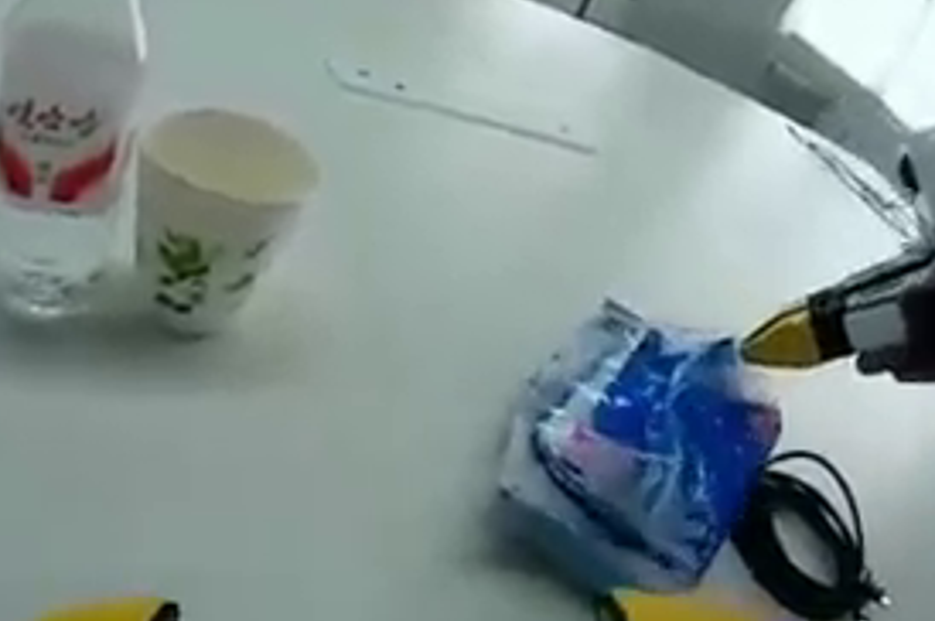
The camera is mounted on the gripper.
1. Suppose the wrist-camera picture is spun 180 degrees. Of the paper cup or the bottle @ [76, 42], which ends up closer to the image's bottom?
The bottle.
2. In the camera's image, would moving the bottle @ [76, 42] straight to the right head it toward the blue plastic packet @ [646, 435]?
Yes.
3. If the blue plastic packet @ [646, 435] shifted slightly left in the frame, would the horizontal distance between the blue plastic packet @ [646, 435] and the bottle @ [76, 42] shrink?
Yes.
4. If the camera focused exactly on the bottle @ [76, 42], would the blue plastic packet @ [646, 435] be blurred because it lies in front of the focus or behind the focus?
Behind the focus.
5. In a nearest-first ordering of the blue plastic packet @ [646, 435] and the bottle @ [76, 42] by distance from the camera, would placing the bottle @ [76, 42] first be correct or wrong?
Correct.
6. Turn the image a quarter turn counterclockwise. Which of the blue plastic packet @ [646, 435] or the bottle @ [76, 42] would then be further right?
The blue plastic packet.
